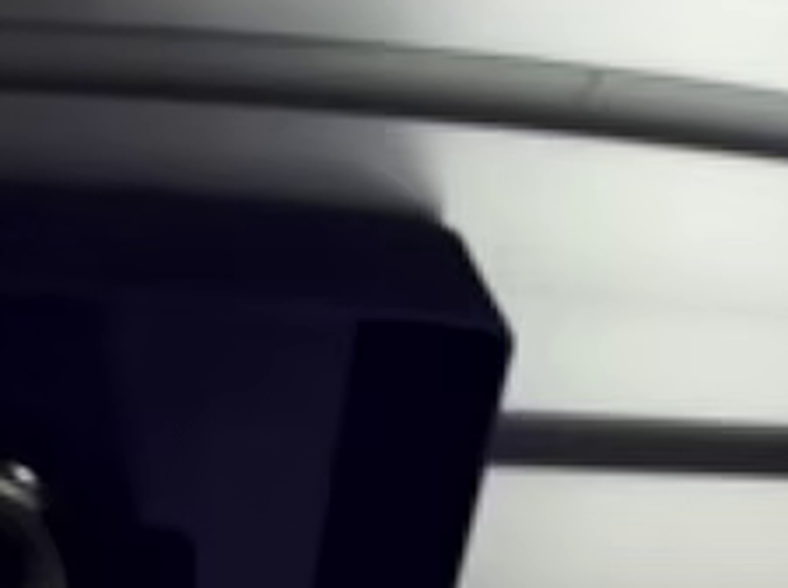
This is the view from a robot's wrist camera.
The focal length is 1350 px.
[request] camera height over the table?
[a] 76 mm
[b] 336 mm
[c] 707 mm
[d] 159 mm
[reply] [d]
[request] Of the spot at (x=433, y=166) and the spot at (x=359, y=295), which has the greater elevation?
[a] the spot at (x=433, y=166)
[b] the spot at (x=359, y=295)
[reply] [b]
